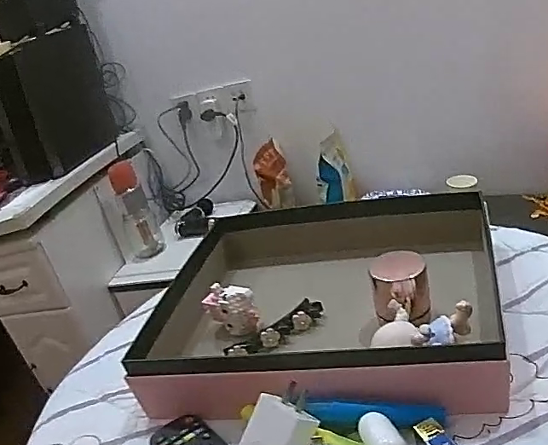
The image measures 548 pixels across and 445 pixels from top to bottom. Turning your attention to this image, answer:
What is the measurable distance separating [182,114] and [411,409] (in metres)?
1.316

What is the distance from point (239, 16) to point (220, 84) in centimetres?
20.1

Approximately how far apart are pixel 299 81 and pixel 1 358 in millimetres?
1757

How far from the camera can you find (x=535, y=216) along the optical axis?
1165 millimetres

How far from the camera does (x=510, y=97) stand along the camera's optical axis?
1.201m

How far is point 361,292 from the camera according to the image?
0.479m

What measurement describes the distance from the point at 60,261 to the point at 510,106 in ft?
3.786

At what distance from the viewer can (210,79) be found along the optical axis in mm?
1444

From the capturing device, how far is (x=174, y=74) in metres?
1.466

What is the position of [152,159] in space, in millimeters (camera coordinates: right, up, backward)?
(-376, 202, -1592)

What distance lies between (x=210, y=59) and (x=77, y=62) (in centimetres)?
37.3

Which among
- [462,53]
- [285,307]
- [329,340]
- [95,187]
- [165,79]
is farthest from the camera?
[165,79]

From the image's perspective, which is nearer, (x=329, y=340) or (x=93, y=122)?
(x=329, y=340)

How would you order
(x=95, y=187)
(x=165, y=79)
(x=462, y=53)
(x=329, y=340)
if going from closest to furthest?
(x=329, y=340), (x=462, y=53), (x=95, y=187), (x=165, y=79)

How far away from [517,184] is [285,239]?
957 millimetres

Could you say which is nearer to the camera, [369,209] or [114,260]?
[369,209]

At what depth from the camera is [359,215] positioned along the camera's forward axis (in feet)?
1.760

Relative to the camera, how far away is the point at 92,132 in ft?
4.628

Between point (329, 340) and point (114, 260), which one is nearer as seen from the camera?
point (329, 340)

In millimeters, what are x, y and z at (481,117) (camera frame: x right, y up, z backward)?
(508, 285, -1247)

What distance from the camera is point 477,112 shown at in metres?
1.247

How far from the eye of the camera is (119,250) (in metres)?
1.422

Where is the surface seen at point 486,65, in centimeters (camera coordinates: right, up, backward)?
(49.4, 40.9, -118.7)
